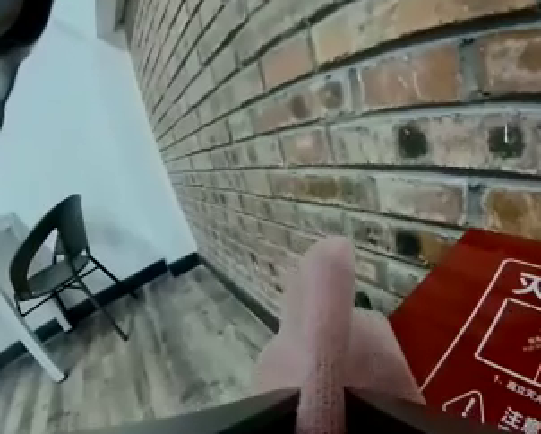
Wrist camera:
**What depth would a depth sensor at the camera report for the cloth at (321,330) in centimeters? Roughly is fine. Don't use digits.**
Ten centimetres

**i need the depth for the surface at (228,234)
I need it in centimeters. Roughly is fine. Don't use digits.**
Ninety-two centimetres

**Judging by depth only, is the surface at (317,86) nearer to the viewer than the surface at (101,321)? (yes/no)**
Yes

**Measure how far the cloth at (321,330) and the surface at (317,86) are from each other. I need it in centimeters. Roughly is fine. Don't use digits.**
Thirty centimetres

